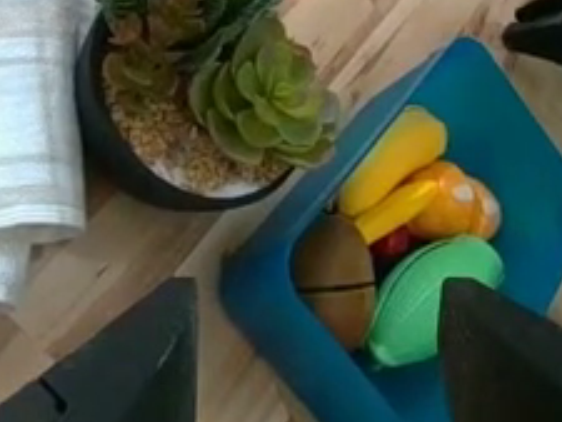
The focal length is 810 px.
What's the z-distance of the spot at 128,400 from the camera? Reply in plain English.
=> The distance between the camera and the spot at 128,400 comes out to 70 mm.
What's the z-distance of the spot at 368,300 from the camera? Reply in plain English.
=> The distance between the camera and the spot at 368,300 comes out to 367 mm.
What's the z-distance of the spot at 83,320 from the camera? Reply in plain English.
=> The distance between the camera and the spot at 83,320 comes out to 335 mm.
